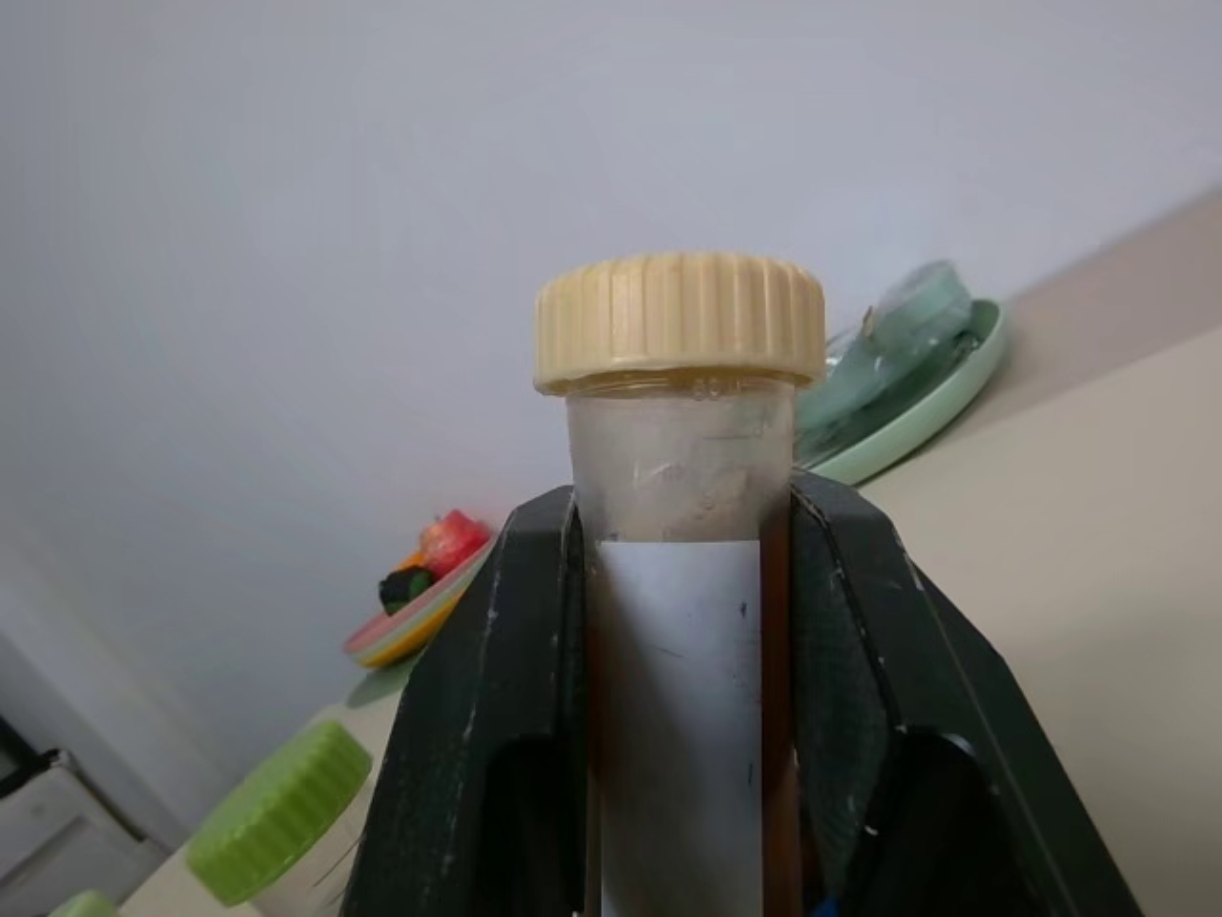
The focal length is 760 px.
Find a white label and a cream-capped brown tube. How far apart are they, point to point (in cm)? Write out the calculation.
White label: pixel (676, 606), depth ≈ 7.5 cm
Cream-capped brown tube: pixel (676, 358), depth ≈ 7.2 cm
Difference in the image plane ≈ 2.4 cm
Depth difference = 7.5 − 7.2 = 0.3 cm
Total distance = √(difference in the image plane² + depth difference²) = √(2.4² + 0.3²) = 2.4 cm
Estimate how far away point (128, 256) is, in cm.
86.6
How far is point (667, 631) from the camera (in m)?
0.07
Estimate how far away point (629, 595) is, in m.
0.08
